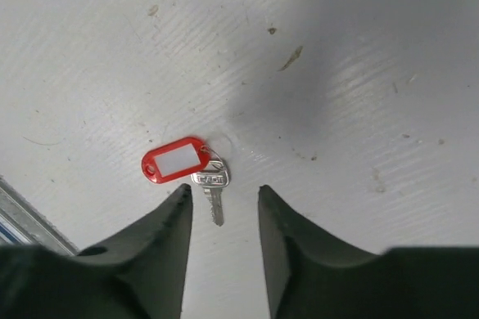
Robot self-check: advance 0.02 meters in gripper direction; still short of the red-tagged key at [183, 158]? yes
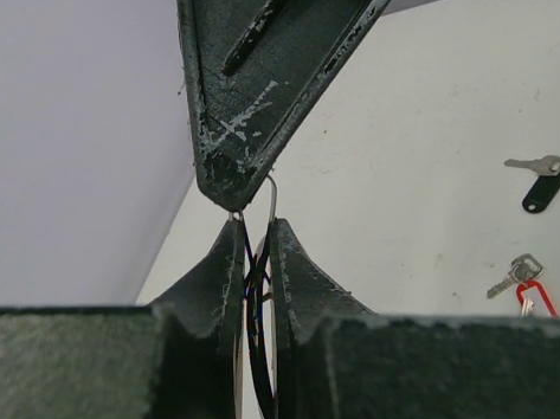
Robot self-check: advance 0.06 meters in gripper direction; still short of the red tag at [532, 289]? yes
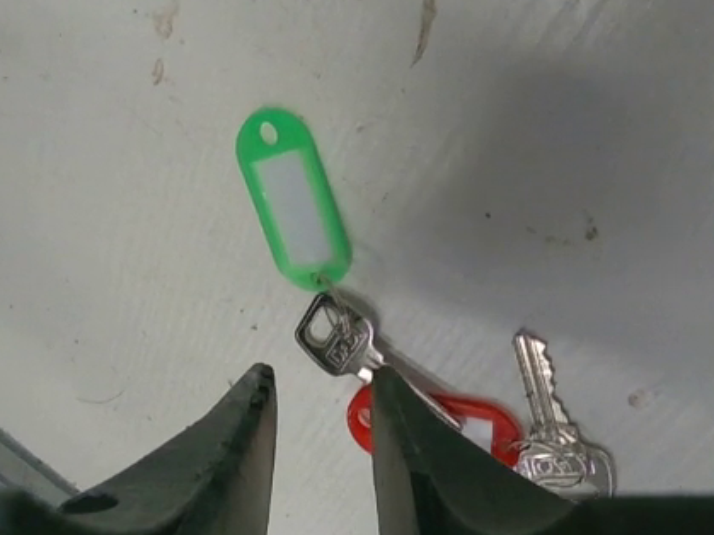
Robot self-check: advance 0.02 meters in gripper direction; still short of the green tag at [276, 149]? yes
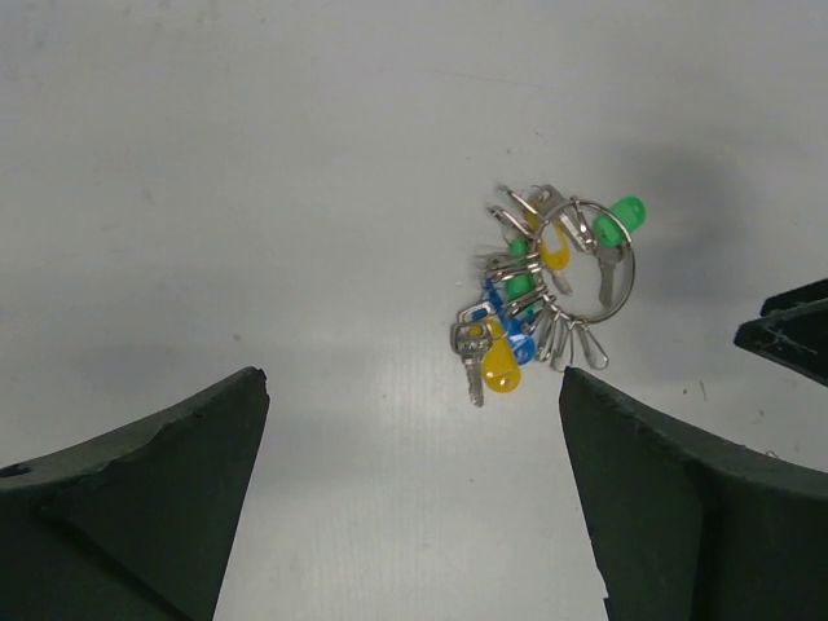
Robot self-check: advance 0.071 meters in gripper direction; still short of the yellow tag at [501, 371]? yes
